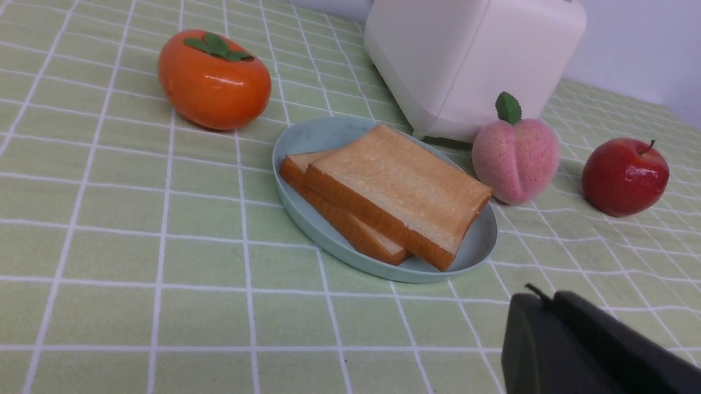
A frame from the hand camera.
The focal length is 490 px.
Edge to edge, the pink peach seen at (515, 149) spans 7.5 cm.
